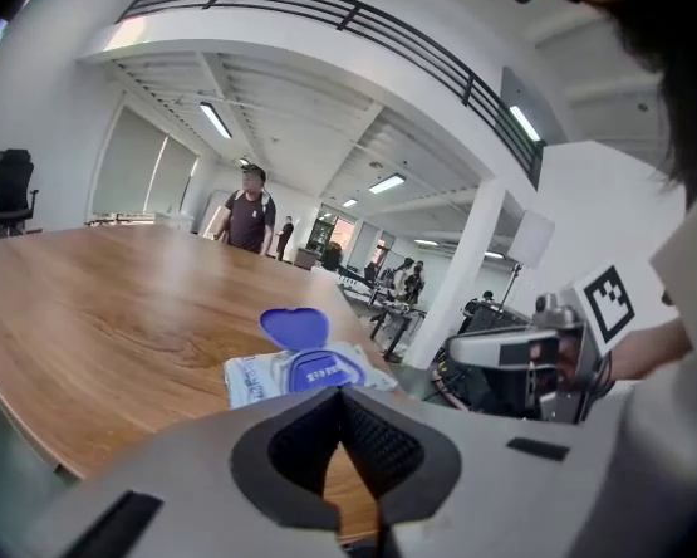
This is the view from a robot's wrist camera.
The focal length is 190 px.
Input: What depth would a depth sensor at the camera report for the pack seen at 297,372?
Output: I'd say 201 mm.
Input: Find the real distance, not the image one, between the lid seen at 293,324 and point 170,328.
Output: Around 181 mm, point to point.
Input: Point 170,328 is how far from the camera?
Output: Close to 197 mm.
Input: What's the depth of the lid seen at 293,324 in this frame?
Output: Depth: 267 mm.
